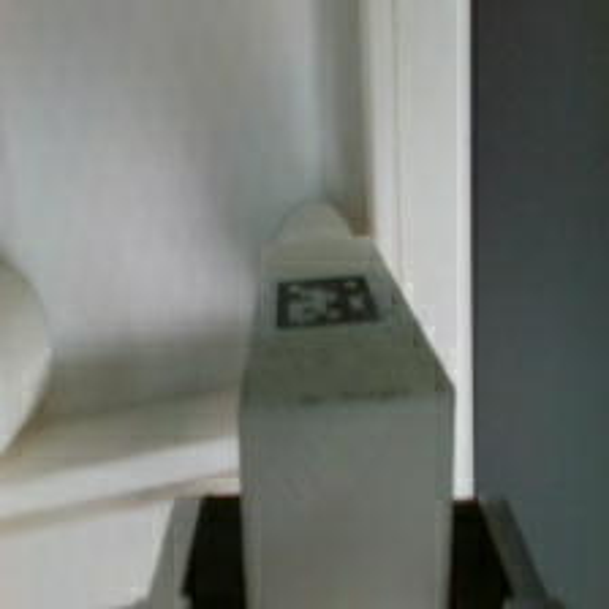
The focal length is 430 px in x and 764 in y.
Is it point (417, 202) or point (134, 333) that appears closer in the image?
point (417, 202)

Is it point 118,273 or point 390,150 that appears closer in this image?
point 390,150

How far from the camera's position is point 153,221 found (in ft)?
0.49

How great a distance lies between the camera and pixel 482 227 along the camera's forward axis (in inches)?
6.07

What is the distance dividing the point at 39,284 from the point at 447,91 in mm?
140

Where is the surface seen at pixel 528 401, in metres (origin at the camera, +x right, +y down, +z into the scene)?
(0.084, 0.022, 0.165)

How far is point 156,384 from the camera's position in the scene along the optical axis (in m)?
0.16

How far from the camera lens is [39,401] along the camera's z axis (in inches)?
6.00

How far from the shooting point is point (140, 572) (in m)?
0.14

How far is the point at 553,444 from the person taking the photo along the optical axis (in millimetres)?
168

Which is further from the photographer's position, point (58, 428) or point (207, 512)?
point (58, 428)

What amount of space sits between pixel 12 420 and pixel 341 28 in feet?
0.41

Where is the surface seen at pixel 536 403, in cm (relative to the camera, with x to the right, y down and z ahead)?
(8.7, 2.2, 16.5)

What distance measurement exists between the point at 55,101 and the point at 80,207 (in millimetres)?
21

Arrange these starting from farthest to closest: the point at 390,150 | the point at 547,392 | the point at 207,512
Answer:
the point at 547,392 > the point at 390,150 > the point at 207,512

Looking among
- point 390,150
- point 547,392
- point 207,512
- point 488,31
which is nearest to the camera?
point 207,512

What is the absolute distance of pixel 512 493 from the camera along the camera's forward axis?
17.1 cm

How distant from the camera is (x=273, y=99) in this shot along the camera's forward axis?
144 millimetres

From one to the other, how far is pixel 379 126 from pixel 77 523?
0.12 m

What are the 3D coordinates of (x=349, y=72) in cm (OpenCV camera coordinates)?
(1.3, -4.3, 14.3)

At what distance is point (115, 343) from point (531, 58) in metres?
0.16

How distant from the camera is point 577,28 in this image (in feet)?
0.47

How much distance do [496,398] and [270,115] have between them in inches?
4.06
